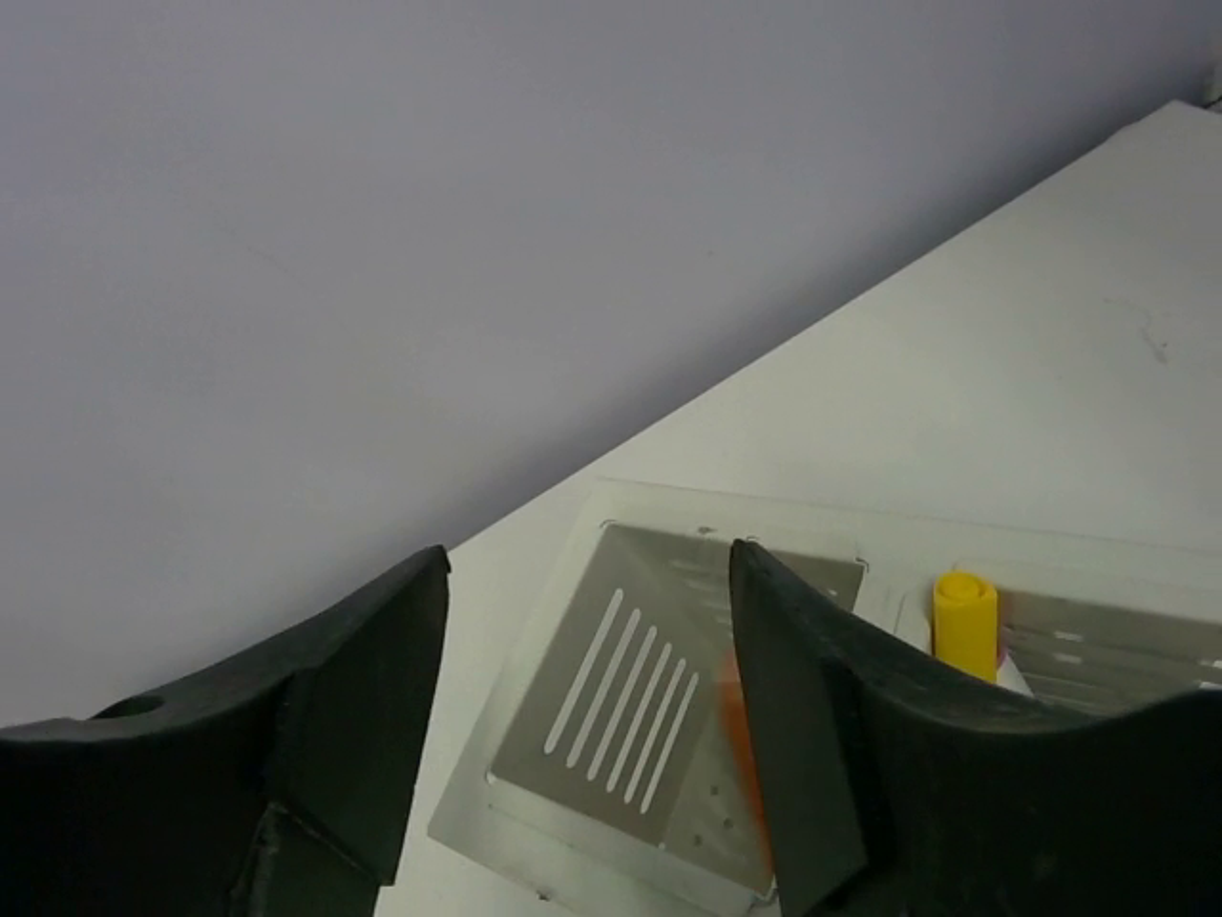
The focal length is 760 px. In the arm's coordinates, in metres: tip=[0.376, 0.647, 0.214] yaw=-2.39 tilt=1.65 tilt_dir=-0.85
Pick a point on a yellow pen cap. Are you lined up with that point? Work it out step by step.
Yellow pen cap: at (967, 621)
Spot straight below the gripper: (787, 836)
Offset right in the picture ~ 0.067 m
Offset up in the picture ~ -0.006 m, after correcting for the viewing angle (in raw pixels, the point is above the landing spot)
Picture right, in the arm's axes = (cos(yaw), sin(yaw)) = (cos(-2.39), sin(-2.39)) = (-0.731, -0.683)
Picture up, in the arm's axes = (-sin(yaw), cos(yaw)) = (0.683, -0.731)
Move = offset right * picture right + offset up * picture up = 0.067 * (-0.731, -0.683) + (-0.006) * (0.683, -0.731) = (-0.053, -0.041) m
Target = tip + move = (0.376, 0.647) + (-0.053, -0.041) = (0.323, 0.606) m
Distance to move = sqrt((-0.053)**2 + (-0.041)**2) = 0.067 m
Lined up (within 0.02 m)? 0.067 >= 0.02, so no
